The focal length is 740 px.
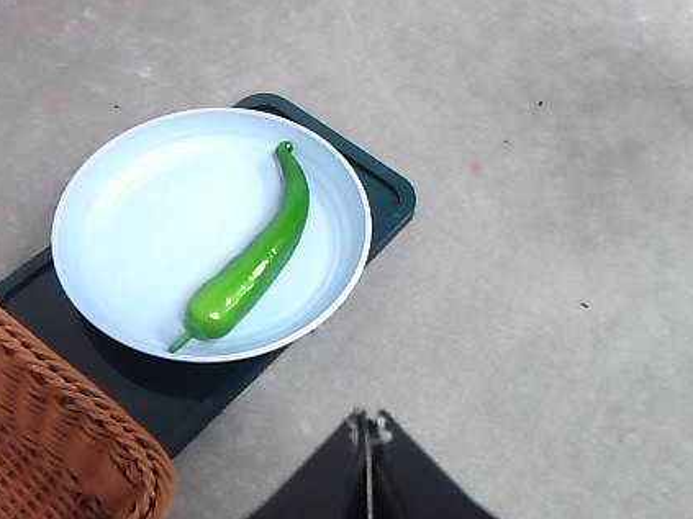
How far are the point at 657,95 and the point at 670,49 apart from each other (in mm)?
60

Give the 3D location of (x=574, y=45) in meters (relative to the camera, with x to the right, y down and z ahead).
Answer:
(0.195, -0.183, 0.639)

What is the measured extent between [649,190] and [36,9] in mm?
513

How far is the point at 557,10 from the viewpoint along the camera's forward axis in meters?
0.663

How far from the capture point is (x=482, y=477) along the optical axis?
42.6 centimetres

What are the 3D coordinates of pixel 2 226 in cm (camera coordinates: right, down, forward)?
(-23.2, -2.2, 51.4)

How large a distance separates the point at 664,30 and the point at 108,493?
0.579 m

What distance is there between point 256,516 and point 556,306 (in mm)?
428

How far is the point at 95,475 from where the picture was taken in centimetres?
39.0

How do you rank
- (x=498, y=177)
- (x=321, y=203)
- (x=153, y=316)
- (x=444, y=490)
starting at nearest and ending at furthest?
(x=444, y=490) → (x=153, y=316) → (x=321, y=203) → (x=498, y=177)

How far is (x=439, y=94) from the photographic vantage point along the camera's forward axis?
600mm

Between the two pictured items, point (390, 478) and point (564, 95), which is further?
point (564, 95)

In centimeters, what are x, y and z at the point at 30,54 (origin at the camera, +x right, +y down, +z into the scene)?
(-24.9, -16.1, 60.5)

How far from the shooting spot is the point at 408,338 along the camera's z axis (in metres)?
0.477

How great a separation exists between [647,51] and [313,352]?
15.84 inches

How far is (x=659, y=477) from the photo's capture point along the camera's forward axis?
1.409 ft

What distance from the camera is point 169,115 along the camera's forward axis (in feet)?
1.740

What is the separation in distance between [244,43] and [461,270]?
27.3 centimetres

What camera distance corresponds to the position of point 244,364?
1.505 feet

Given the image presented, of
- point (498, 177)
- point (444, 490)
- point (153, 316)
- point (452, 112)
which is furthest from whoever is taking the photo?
point (452, 112)

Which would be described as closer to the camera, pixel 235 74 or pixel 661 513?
pixel 661 513

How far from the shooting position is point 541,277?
506mm
